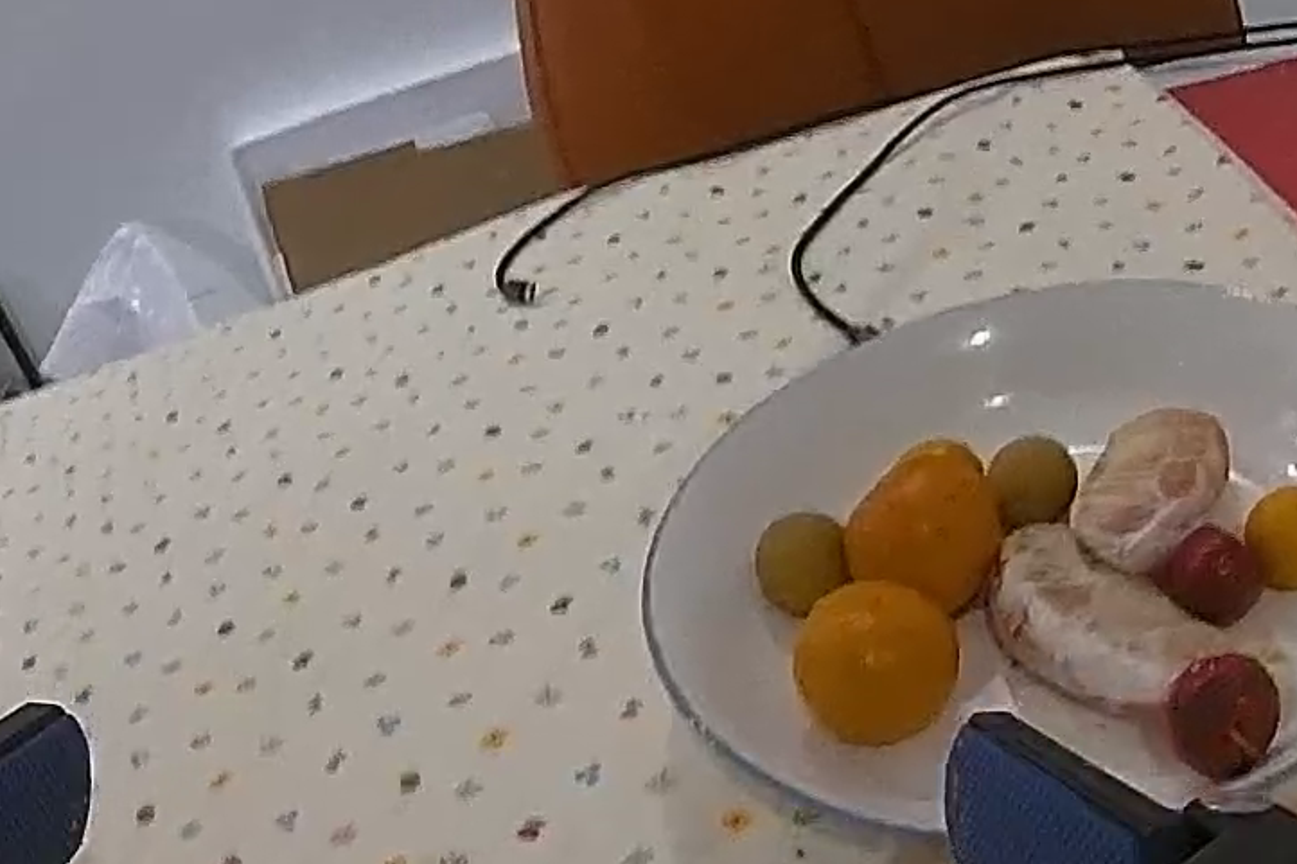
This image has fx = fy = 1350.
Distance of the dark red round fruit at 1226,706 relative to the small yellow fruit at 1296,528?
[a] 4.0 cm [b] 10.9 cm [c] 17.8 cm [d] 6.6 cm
d
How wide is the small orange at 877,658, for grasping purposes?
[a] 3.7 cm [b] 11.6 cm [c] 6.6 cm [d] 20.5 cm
a
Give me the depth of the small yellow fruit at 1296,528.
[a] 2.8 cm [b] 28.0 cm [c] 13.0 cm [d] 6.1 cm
b
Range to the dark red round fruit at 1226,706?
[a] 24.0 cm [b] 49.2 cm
a
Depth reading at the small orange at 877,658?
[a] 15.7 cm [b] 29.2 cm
b
